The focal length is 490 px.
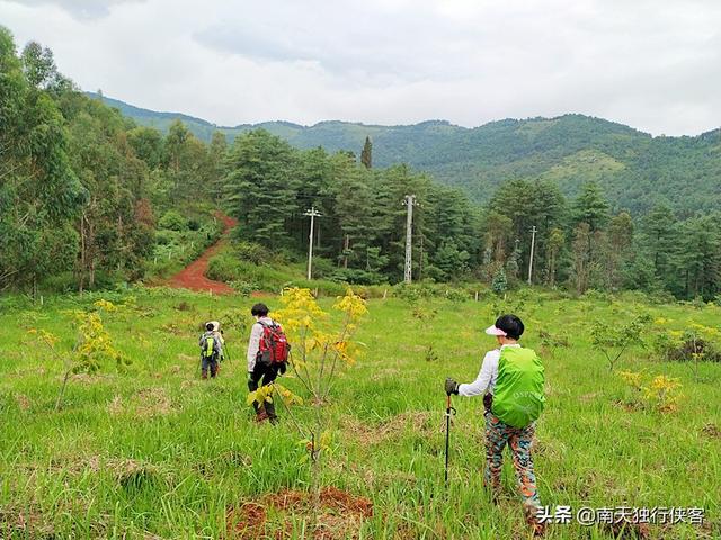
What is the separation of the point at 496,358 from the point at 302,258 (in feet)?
144

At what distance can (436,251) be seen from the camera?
2127 inches

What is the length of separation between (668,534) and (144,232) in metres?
28.8

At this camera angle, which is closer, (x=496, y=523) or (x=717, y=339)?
(x=496, y=523)

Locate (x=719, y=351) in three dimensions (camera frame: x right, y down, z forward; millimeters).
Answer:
(9841, 2240, 13477)

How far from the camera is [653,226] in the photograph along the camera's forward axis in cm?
5797

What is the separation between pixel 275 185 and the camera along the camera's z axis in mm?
47531

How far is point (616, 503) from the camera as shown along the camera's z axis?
419 cm

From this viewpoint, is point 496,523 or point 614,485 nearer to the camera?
point 496,523

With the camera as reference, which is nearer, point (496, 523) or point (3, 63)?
point (496, 523)

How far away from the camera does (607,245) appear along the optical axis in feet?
172

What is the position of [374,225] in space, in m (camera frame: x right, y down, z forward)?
(1.37, -4.34, 47.91)

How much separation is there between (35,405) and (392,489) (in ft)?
17.8

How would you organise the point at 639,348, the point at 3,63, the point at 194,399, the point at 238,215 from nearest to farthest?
1. the point at 194,399
2. the point at 639,348
3. the point at 3,63
4. the point at 238,215

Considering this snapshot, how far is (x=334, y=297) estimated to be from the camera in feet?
105

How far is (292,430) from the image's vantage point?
5984 mm

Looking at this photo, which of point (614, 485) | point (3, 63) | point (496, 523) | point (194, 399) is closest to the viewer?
point (496, 523)

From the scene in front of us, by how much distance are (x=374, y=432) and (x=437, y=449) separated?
0.93 m

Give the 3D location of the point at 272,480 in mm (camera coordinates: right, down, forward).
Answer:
(-790, 1887, 4391)

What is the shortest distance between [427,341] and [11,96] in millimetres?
17651

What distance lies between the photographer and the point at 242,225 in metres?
47.5

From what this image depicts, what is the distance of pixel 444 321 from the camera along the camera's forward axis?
72.6 feet

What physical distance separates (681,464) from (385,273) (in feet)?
143
